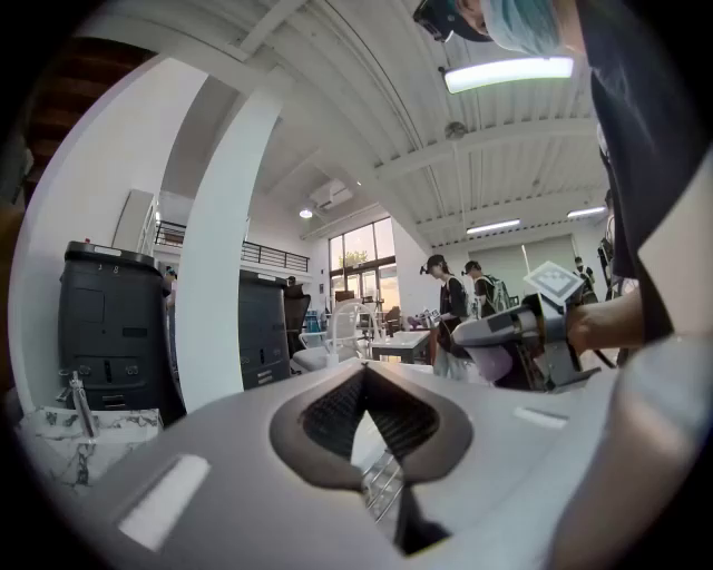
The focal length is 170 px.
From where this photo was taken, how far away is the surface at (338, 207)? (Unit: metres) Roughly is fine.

The surface at (338, 207) sits about 5.92 metres away.

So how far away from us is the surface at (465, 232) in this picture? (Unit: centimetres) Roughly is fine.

Depth: 331 centimetres.

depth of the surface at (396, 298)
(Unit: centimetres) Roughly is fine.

It's roughly 510 centimetres from the lens.

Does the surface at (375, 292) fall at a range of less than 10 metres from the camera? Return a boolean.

True

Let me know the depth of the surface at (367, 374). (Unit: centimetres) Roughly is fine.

Depth: 10 centimetres.

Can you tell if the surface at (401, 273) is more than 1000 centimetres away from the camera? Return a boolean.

False

